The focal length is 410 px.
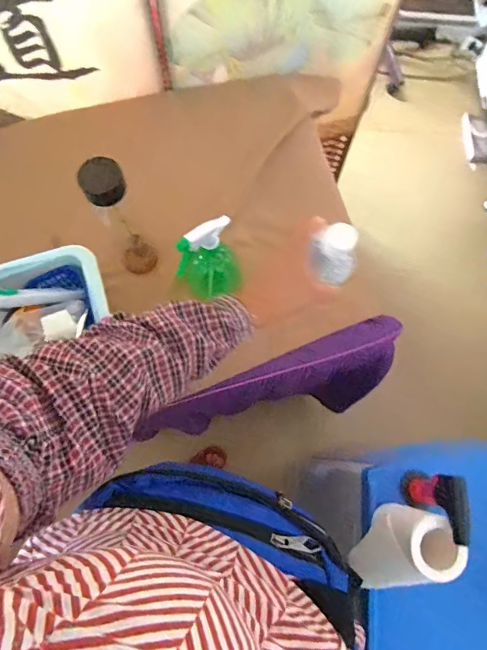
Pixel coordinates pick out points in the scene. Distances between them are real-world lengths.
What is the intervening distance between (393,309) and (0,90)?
1806 mm

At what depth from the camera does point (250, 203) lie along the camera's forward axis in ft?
2.590

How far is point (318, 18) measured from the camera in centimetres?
80.6

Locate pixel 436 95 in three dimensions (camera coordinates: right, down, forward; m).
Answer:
(0.769, -0.918, 1.639)

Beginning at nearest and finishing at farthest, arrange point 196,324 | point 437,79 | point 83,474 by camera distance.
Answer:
point 83,474 → point 196,324 → point 437,79

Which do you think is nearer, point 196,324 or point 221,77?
point 196,324

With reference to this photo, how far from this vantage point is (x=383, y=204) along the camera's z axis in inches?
76.75

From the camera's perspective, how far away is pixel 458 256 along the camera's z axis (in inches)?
70.91

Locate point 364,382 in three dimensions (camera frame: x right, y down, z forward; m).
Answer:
(0.254, 0.120, 0.862)

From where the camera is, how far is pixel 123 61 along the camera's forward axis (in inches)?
30.47

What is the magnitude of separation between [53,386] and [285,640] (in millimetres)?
218

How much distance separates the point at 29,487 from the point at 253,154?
71.6cm

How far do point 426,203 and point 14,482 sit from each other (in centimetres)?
194.2

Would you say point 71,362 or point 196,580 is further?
point 71,362

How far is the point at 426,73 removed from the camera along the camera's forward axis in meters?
1.652

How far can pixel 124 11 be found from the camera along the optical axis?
27.42 inches

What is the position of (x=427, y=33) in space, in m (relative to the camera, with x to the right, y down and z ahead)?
(0.789, -1.250, 1.760)

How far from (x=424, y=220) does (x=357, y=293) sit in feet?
1.565

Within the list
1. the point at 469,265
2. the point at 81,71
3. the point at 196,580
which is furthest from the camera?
the point at 469,265

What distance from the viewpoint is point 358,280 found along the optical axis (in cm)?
211.0

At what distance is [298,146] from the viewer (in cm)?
79.6

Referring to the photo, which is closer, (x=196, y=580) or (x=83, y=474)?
(x=196, y=580)

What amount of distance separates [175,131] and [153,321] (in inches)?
22.01
